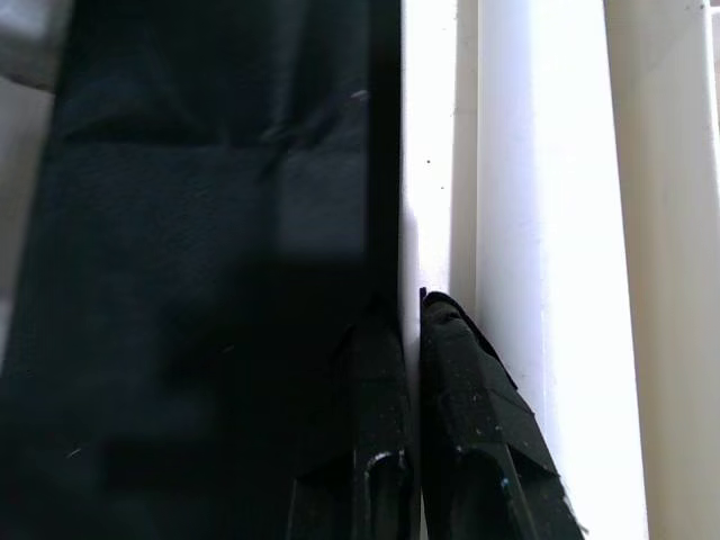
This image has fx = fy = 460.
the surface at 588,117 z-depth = 11.0 cm
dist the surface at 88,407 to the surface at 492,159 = 12.3 cm
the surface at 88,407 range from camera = 11.7 cm
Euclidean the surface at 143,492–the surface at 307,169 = 9.4 cm
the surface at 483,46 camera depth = 12.5 cm
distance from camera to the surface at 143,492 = 11.3 cm
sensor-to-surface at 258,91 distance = 12.9 cm
